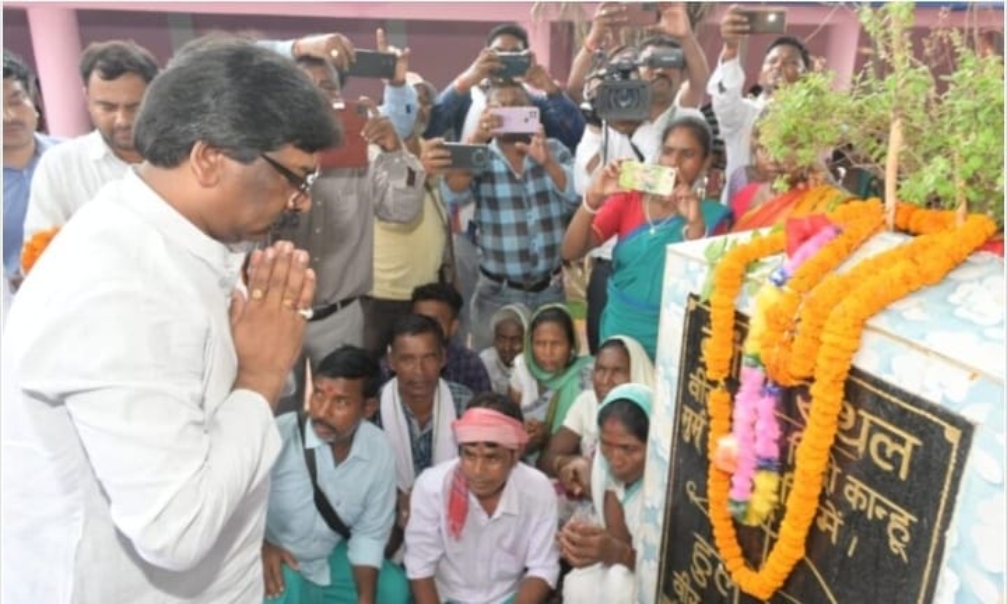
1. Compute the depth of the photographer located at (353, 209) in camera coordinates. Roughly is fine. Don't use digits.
three hundred twenty-three centimetres
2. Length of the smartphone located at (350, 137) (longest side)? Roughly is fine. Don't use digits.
seventeen centimetres
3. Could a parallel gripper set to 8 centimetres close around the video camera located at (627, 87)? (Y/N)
N
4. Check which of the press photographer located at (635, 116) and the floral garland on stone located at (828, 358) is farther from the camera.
the press photographer
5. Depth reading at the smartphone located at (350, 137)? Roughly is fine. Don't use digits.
three hundred seven centimetres
